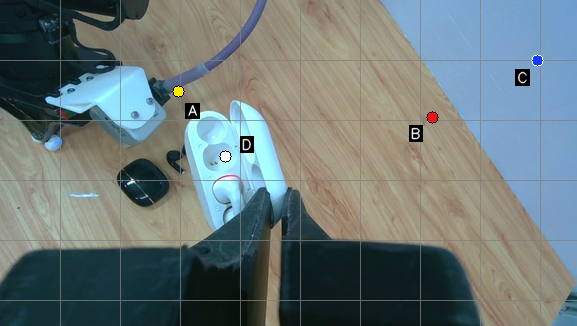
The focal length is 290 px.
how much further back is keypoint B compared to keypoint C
0.103 m
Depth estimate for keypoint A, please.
0.391 m
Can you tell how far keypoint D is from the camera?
0.151 m
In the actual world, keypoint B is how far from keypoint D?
0.488 m
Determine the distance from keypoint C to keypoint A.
0.520 m
